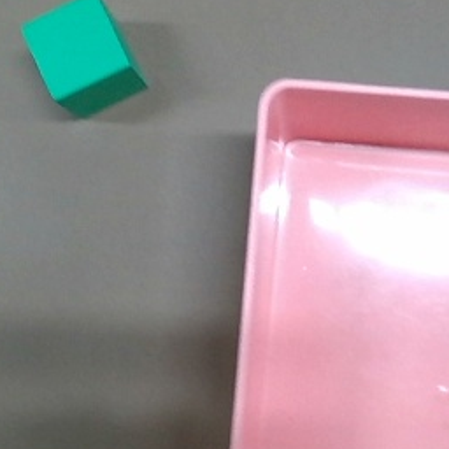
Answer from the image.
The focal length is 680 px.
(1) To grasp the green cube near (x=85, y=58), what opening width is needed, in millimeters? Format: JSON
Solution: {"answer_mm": 50}
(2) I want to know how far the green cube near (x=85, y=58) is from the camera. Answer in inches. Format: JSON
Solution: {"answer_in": 15.1}
